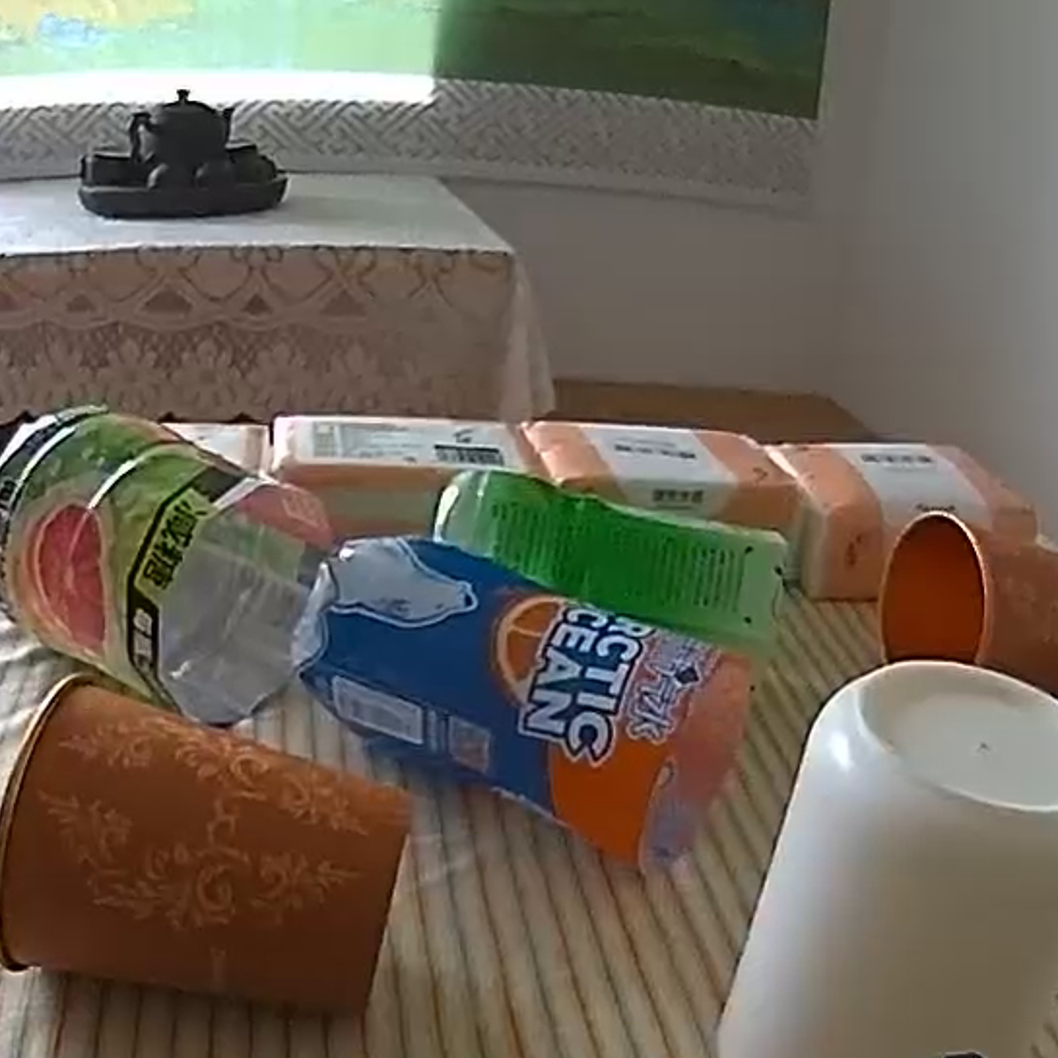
If the image were flipped vertically, which would be further left, the white cup at [954, 816] or the orange patterned cup at [156, 851]?
A. the orange patterned cup
B. the white cup
A. the orange patterned cup
Which direction, left or right, should a viewer glance to move from the white cup at [954, 816] over to the orange patterned cup at [156, 851] in this picture?
A. left
B. right
A. left
